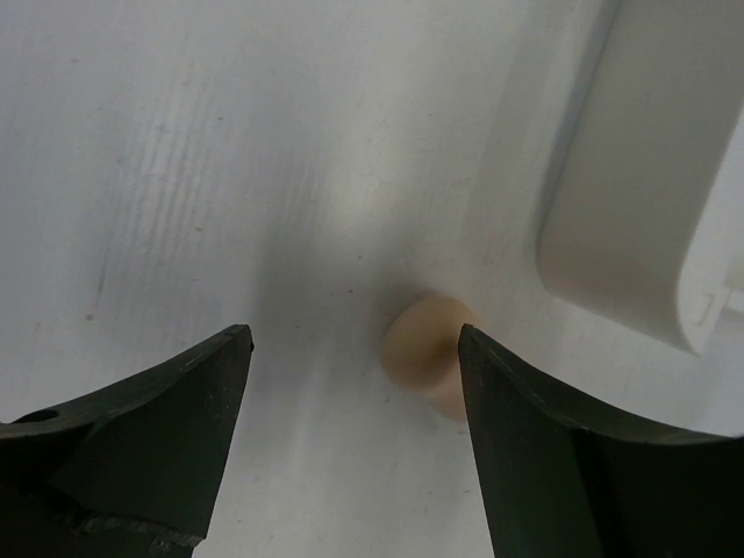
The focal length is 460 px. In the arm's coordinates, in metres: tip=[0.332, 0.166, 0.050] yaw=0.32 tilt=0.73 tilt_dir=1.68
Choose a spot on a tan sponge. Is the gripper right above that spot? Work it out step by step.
Tan sponge: at (426, 352)
Where the gripper would land: (340, 312)
Offset right in the picture ≈ 0.027 m
Offset up in the picture ≈ -0.009 m
Picture right, in the arm's axes = (cos(yaw), sin(yaw)) = (cos(0.32), sin(0.32)) = (0.949, 0.315)
Picture up, in the arm's axes = (-sin(yaw), cos(yaw)) = (-0.315, 0.949)
Move = offset right × picture right + offset up × picture up = 0.027 × (0.949, 0.315) + (-0.009) × (-0.315, 0.949) = (0.028, 0.000) m
New position = tip + move = (0.332, 0.166) + (0.028, 0.000) = (0.360, 0.166) m
Distance to move = √(0.028² + 0.000²) = 0.028 m
Lined up (within 0.02 m)? 0.028 ≥ 0.02, so no
